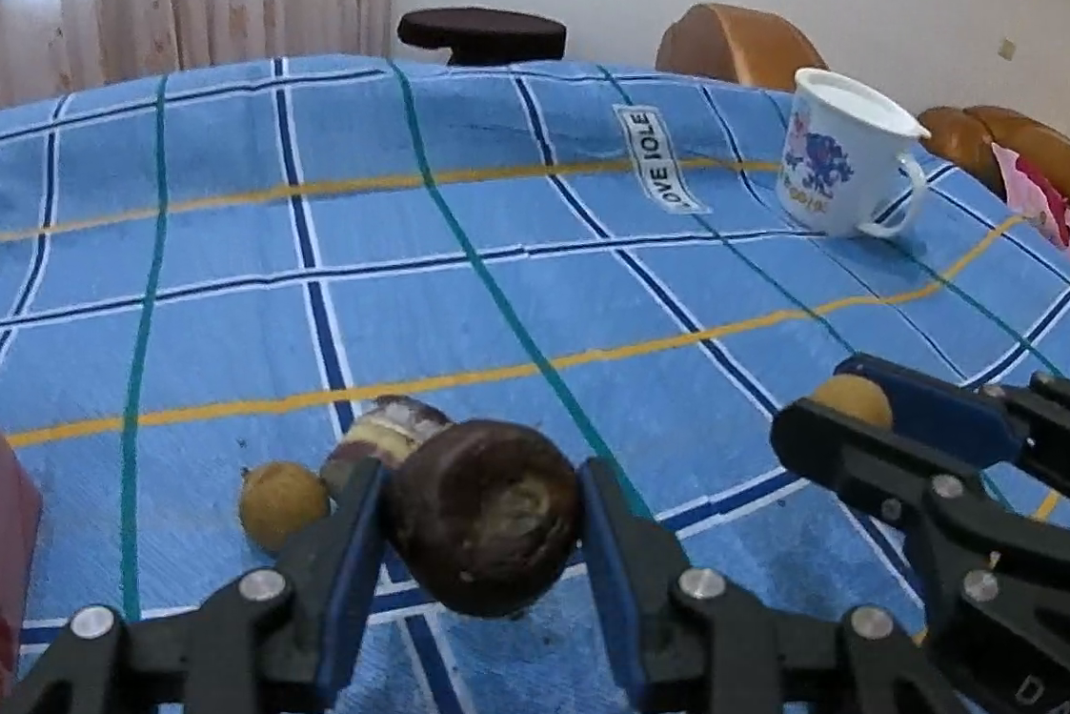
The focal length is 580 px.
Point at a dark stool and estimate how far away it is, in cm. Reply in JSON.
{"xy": [480, 38], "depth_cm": 177.6}
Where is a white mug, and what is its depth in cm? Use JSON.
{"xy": [851, 137], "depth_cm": 30.1}
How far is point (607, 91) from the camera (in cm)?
37.2
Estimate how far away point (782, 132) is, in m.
0.408
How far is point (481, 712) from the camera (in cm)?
12.0
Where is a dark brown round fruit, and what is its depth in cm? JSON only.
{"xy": [480, 511], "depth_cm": 10.2}
